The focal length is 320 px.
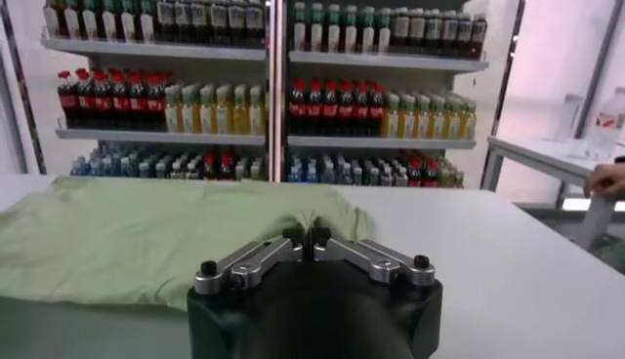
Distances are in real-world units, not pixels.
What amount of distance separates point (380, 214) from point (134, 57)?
1.606m

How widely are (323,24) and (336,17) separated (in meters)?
0.062

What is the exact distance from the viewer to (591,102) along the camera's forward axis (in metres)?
2.177

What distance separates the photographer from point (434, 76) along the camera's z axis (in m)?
1.775

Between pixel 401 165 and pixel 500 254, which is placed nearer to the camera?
pixel 500 254

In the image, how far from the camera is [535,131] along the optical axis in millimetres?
2262

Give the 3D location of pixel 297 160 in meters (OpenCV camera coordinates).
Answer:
(-0.087, -0.125, 1.644)

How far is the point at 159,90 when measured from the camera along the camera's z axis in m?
1.384

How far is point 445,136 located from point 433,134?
6.6 centimetres

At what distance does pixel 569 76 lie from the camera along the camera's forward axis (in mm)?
2137

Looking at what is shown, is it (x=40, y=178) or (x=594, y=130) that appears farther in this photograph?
(x=594, y=130)

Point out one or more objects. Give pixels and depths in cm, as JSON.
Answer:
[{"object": "shirt", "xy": [146, 239], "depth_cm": 43.2}]

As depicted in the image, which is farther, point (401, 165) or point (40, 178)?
point (401, 165)

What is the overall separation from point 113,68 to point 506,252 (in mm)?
1867

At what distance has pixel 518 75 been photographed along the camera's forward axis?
2118 mm

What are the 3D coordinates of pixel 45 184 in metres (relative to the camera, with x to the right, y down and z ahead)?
(-0.495, 0.000, 0.585)

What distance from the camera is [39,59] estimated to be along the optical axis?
1.904 m

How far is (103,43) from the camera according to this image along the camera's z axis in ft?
4.229
